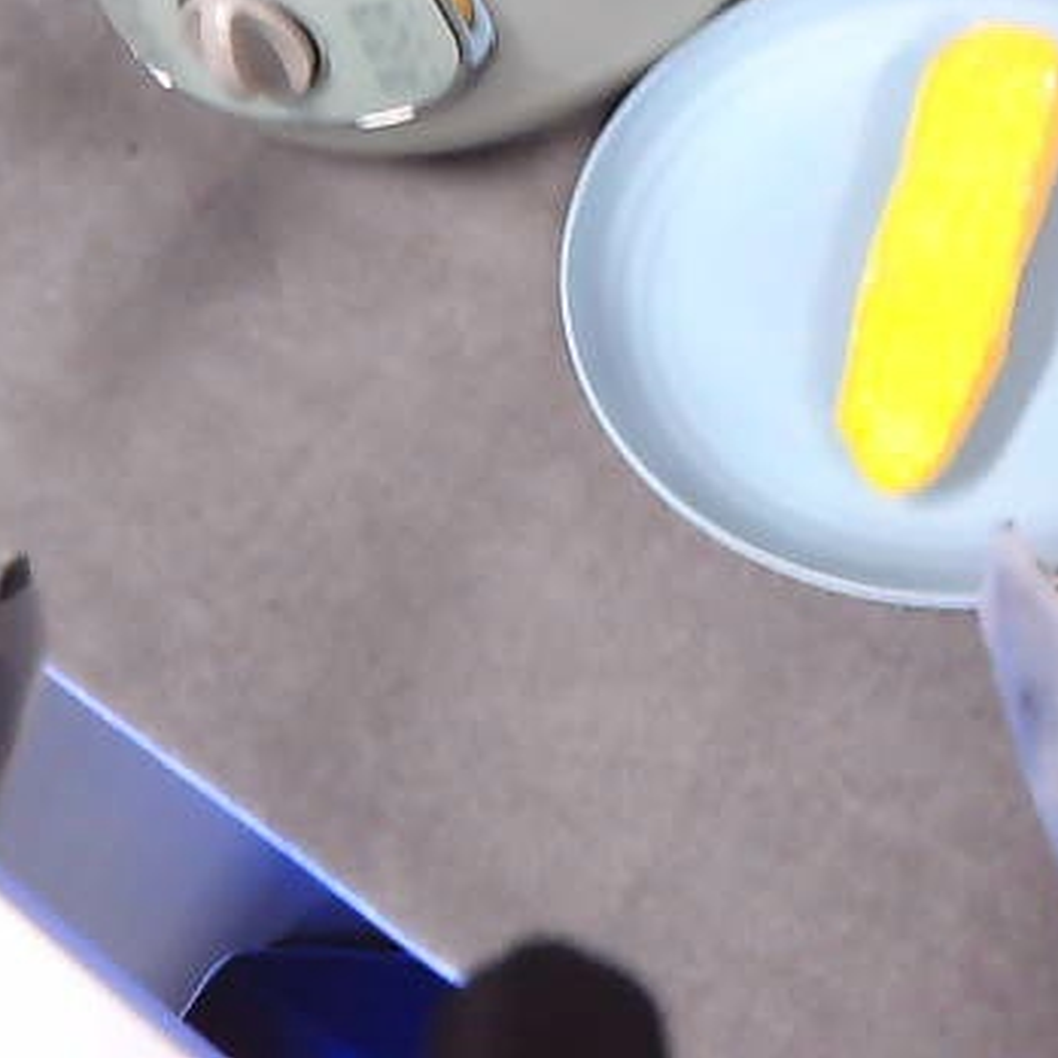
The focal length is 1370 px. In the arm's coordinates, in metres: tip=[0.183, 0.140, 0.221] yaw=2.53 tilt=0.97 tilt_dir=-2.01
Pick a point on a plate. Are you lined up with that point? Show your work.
Plate: at (715, 275)
Where the gripper would land, going straight down: (741, 955)
Gap right in the picture ≈ 0.007 m
Gap up in the picture ≈ 0.175 m
Picture right, in the arm's axes = (cos(yaw), sin(yaw)) = (cos(2.53), sin(2.53)) = (-0.819, 0.574)
Picture up, in the arm's axes = (-sin(yaw), cos(yaw)) = (-0.574, -0.819)
Move = gap right · picture right + gap up · picture up = 0.007 · (-0.819, 0.574) + 0.175 · (-0.574, -0.819) = (-0.106, -0.139) m
New position = tip + move = (0.183, 0.140) + (-0.106, -0.139) = (0.077, 0.001) m
Length of the move = √((-0.106)² + (-0.139)²) = 0.175 m
Lined up (within 0.02 m)? 0.175 ≥ 0.02, so no
